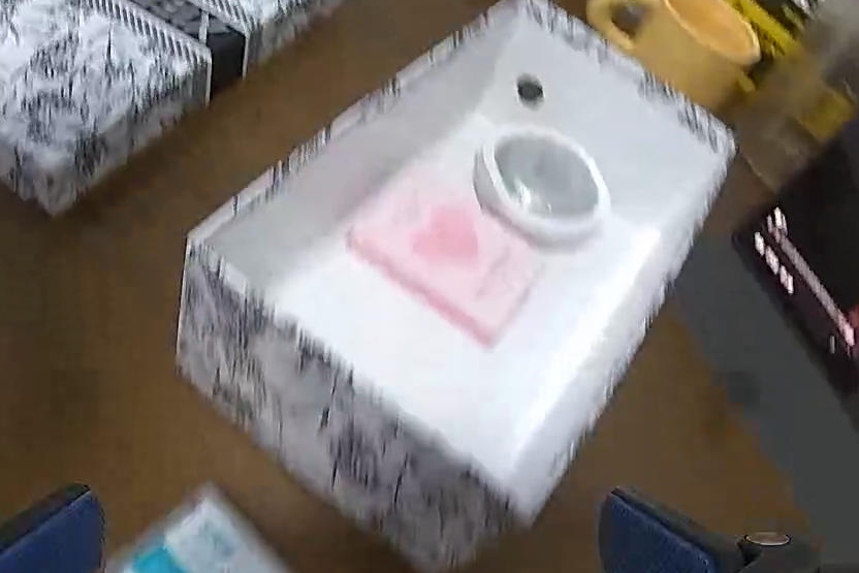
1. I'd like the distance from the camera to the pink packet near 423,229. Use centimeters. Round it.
41
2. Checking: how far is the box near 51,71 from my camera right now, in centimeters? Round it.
39
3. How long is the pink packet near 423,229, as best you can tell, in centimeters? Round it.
10
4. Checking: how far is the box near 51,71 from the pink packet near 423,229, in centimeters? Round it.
22
